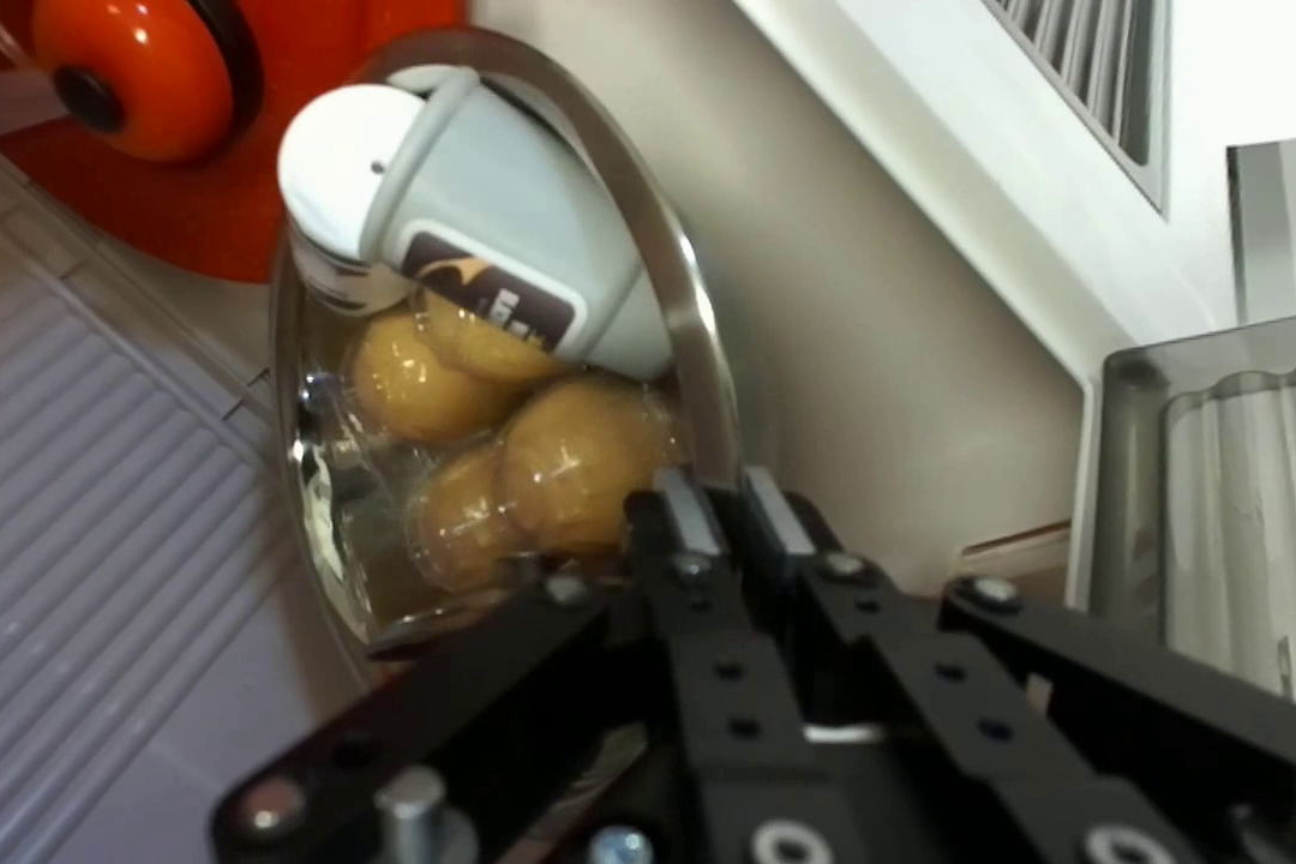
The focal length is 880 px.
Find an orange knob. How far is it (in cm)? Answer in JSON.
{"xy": [137, 77], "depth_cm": 28.3}
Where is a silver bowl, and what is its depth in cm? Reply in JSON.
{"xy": [690, 300], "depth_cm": 15.8}
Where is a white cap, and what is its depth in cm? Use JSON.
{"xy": [339, 171], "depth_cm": 18.5}
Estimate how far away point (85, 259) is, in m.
0.420
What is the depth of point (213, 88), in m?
0.295
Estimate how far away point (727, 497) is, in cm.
15.5
